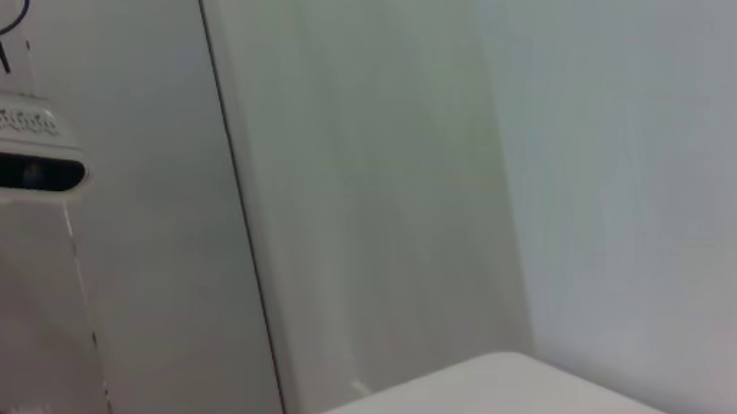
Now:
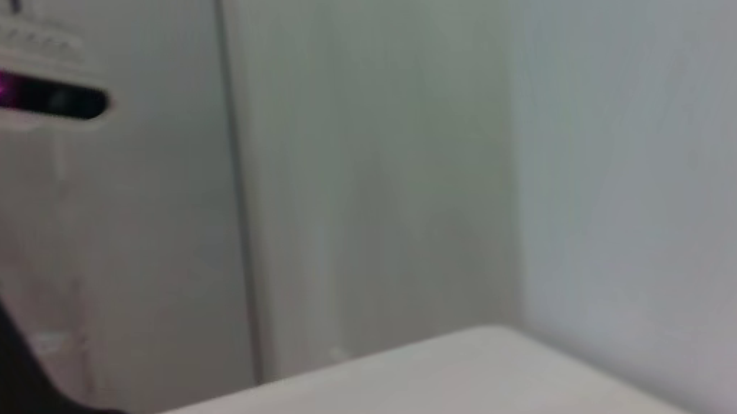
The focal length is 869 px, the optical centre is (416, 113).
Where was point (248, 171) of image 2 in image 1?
[255, 212]
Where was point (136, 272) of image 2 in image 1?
[152, 322]
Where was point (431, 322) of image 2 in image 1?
[446, 350]
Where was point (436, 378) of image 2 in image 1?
[447, 409]
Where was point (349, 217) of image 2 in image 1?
[357, 250]
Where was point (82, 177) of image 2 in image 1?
[91, 232]
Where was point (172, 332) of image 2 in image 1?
[193, 380]
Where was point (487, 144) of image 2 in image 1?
[484, 167]
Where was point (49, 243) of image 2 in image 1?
[64, 301]
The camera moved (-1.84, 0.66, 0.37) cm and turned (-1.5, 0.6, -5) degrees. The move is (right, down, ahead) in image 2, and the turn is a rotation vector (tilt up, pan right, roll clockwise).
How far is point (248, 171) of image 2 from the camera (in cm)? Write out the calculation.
In image 1: (255, 212)
Lens distortion: small
With the camera's turn undone = (255, 212) rotated by (1.5, -0.6, 5) degrees = (239, 174)
Shift in x = 239 - 248 = -9 px, too small to triangulate
Depth by eye ≈ 188.8 cm
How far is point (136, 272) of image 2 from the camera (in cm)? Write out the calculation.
In image 1: (152, 322)
Lens distortion: small
With the camera's turn undone = (152, 322) rotated by (1.5, -0.6, 5) degrees = (127, 275)
Shift in x = 127 - 136 = -9 px, too small to triangulate
Depth by eye ≈ 193.1 cm
